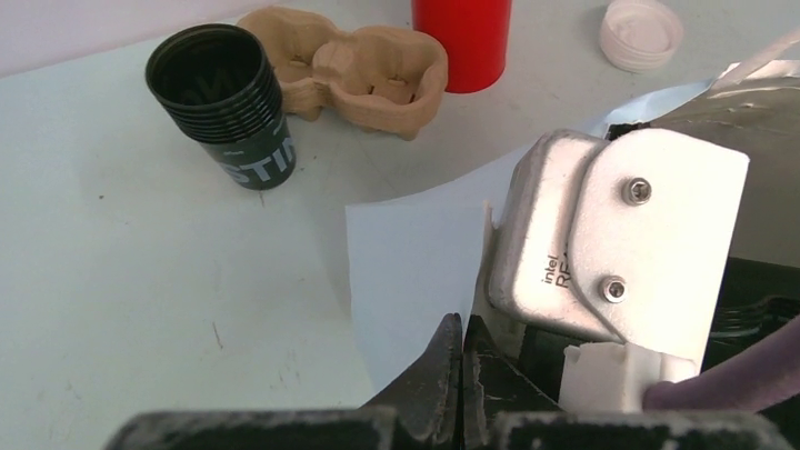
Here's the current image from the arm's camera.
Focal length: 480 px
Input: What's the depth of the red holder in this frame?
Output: 18.1 inches
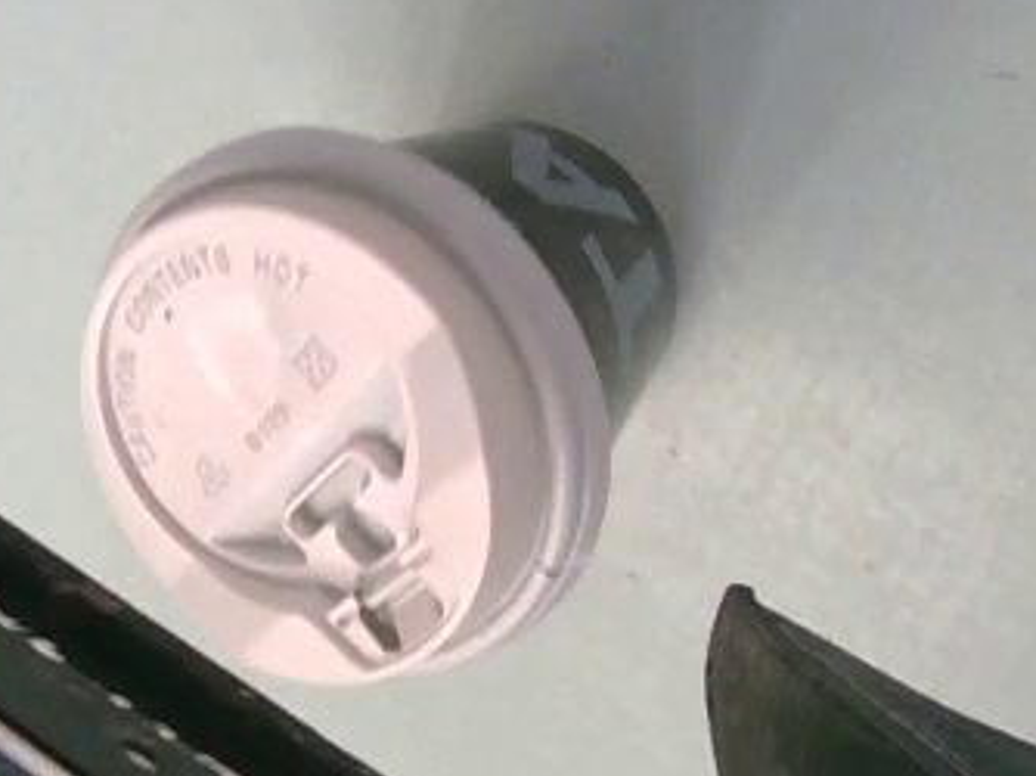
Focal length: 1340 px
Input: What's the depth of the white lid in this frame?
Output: 8.0 inches
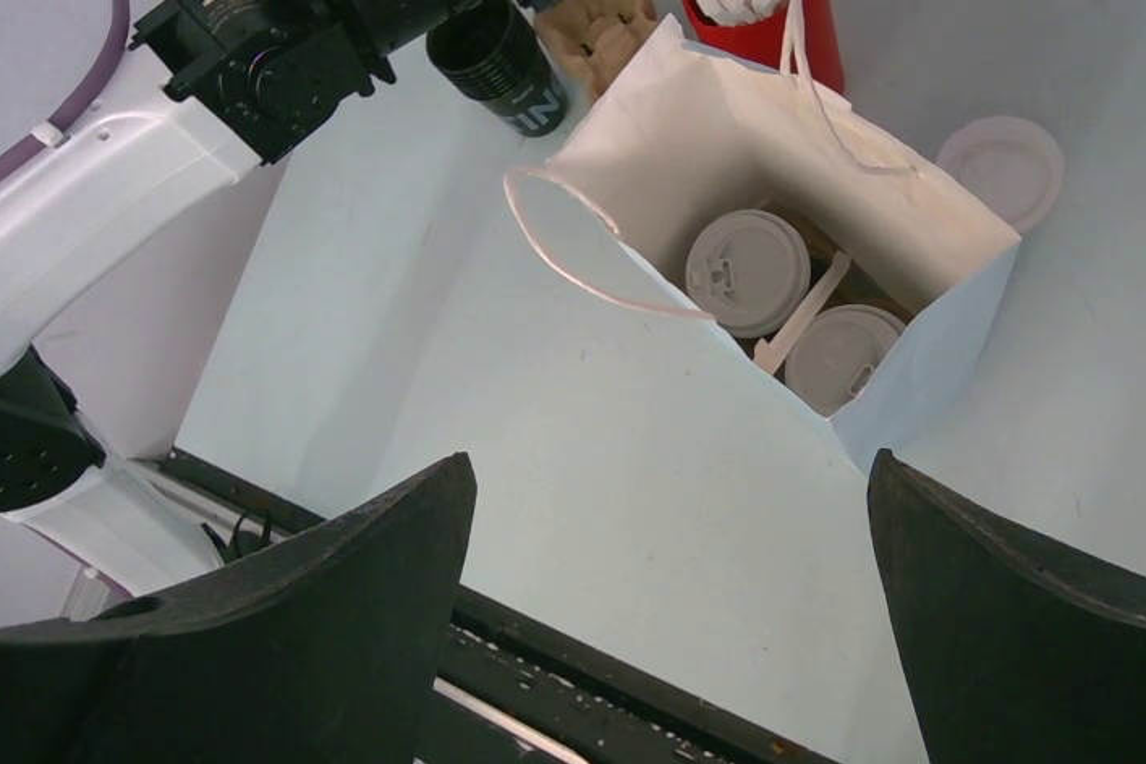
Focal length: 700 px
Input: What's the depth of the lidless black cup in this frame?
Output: 23.2 inches
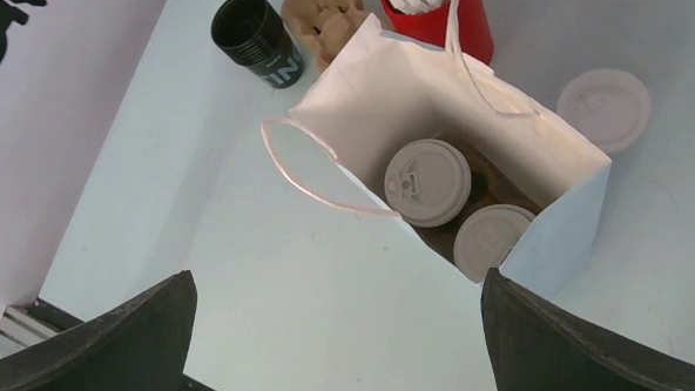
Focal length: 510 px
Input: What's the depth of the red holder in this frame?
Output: 21.7 inches
